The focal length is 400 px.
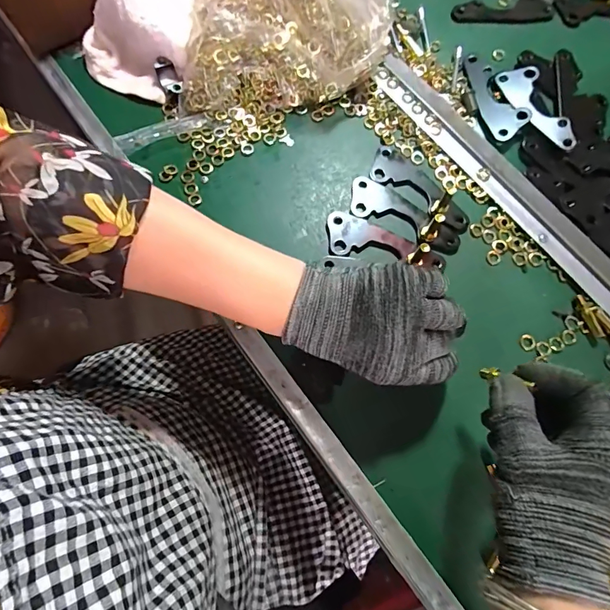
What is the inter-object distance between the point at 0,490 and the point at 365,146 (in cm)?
37.4

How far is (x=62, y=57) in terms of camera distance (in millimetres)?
418

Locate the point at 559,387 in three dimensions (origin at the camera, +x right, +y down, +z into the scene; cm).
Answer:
(15.7, 5.1, 24.5)

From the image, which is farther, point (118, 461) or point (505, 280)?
point (505, 280)

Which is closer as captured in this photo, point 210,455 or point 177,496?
point 177,496

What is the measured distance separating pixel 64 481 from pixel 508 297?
1.167 ft

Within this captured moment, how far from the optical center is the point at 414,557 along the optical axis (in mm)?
287

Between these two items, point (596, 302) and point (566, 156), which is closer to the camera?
point (596, 302)

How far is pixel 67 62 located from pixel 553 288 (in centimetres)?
53.6

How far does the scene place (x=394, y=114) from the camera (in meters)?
0.40

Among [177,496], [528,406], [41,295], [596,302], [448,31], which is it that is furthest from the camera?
[41,295]

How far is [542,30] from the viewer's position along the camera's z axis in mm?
431

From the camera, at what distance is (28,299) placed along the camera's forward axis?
3.272 feet

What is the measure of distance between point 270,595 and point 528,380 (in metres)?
0.33

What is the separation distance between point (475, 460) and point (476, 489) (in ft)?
0.07

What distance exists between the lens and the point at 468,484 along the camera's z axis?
301mm

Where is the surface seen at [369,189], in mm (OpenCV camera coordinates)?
(61, -110, 375)

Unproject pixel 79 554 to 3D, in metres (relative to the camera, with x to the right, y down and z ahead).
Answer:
(-0.105, 0.116, 0.185)

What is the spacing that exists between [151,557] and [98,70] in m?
0.44

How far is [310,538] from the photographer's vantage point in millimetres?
426

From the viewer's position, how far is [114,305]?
1.10 metres

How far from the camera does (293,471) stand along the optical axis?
46.4cm

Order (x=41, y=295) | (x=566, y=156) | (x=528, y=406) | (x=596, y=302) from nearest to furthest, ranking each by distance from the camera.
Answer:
(x=528, y=406)
(x=596, y=302)
(x=566, y=156)
(x=41, y=295)
